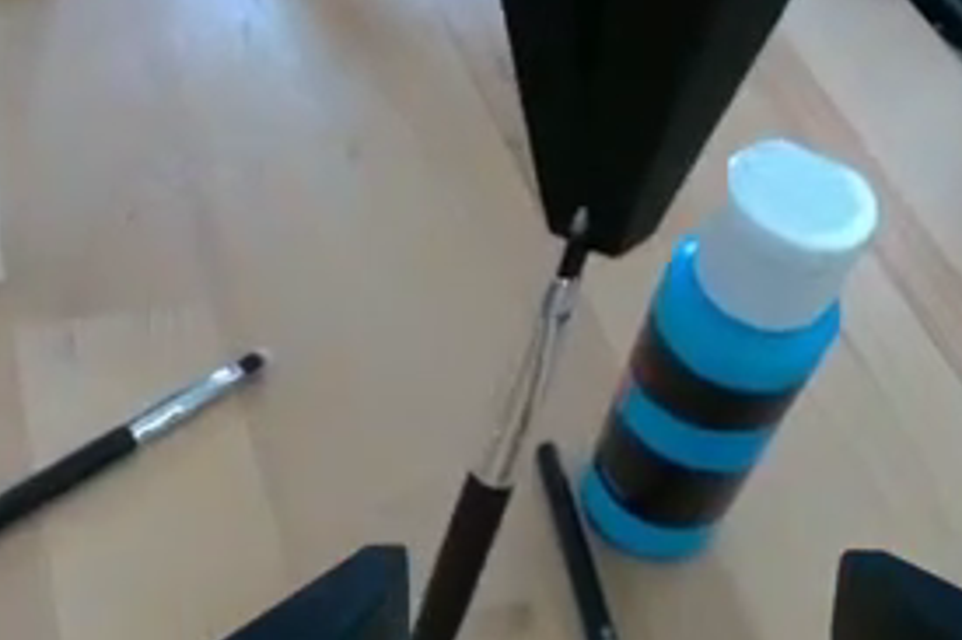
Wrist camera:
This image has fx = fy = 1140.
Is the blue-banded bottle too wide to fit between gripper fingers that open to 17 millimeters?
yes
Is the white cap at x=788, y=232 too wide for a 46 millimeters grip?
no
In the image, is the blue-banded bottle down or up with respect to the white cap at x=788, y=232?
down
